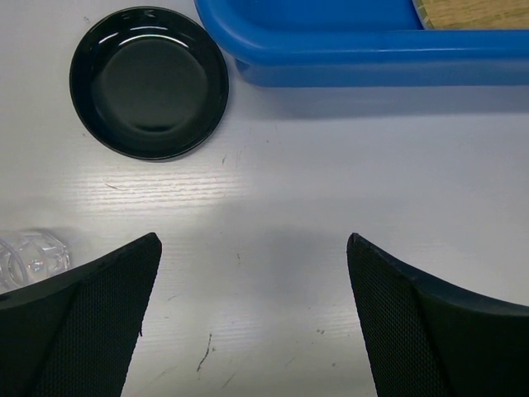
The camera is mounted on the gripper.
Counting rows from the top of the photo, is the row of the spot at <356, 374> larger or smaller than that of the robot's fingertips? Larger
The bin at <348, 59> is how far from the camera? 0.207 m
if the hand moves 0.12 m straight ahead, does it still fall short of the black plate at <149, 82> Yes
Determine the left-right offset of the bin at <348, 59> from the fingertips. Right: 0.059 m
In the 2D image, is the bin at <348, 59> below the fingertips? No
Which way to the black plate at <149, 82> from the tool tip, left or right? Left
